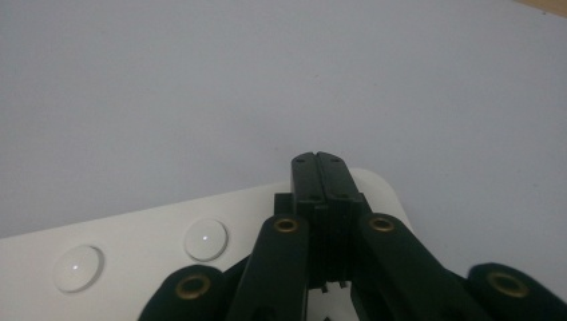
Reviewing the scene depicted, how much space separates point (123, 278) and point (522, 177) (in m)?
0.194

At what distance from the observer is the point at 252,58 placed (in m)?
0.194

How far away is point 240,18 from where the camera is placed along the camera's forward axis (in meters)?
0.216

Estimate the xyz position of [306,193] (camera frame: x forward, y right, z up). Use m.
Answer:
(0.076, 0.006, -0.009)

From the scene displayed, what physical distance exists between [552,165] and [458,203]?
0.066 metres

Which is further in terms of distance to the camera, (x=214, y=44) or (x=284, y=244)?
(x=214, y=44)

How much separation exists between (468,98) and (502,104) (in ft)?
0.067

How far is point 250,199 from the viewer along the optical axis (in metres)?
0.110

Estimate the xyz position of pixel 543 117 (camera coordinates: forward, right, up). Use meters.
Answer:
(0.177, 0.160, 0.027)

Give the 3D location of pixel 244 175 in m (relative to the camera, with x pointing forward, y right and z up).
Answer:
(0.151, -0.020, -0.008)

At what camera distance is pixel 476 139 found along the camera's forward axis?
0.167 m

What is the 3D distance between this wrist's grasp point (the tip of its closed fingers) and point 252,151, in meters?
0.054

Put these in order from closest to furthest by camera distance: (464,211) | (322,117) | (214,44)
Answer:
(464,211)
(322,117)
(214,44)

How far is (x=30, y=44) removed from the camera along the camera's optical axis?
19.5 cm

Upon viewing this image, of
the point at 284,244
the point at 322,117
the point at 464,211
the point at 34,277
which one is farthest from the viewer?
the point at 322,117

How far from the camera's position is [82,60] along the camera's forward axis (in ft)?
0.620

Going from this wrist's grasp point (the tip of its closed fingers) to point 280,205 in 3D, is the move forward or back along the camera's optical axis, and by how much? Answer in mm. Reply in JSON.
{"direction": "back", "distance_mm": 26}

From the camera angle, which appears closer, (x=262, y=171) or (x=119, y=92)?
(x=262, y=171)

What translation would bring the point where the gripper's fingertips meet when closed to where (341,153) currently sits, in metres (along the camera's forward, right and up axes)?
(0.047, 0.023, 0.010)

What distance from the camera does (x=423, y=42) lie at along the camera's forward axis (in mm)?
208

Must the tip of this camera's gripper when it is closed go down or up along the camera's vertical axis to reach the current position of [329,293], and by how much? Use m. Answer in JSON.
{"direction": "down", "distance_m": 0.030}

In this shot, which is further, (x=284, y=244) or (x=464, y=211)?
(x=464, y=211)

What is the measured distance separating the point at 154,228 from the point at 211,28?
0.158 m

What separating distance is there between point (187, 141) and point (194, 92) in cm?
3.5

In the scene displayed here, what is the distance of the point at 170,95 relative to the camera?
0.176 m

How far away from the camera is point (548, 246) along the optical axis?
0.137m

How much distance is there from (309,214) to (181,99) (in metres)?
0.132
